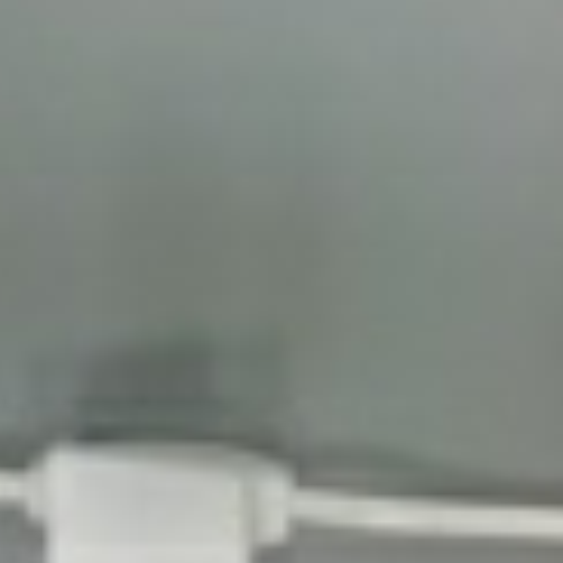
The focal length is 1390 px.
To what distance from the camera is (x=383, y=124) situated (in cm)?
29.9

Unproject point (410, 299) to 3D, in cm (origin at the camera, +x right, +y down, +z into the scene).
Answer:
(2.8, 0.4, 30.6)

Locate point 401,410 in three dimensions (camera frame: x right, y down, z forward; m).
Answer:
(0.027, 0.029, 0.310)

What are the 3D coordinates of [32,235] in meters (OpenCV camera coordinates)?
(-0.055, -0.010, 0.304)

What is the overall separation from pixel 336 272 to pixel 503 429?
5.1 centimetres

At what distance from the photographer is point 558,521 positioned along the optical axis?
31.0 centimetres

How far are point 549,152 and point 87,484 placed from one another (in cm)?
12.0

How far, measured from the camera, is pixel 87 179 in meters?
0.302

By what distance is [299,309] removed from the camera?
306 mm

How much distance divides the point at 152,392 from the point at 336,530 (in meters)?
0.053

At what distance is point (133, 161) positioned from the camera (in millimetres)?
301

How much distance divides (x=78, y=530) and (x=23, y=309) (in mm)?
52

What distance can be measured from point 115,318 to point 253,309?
0.031 metres

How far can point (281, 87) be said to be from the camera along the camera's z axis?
0.976ft

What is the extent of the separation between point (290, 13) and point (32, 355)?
93 millimetres

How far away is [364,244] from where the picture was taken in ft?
0.997

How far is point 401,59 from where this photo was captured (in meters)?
0.296

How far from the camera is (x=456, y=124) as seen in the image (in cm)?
29.9
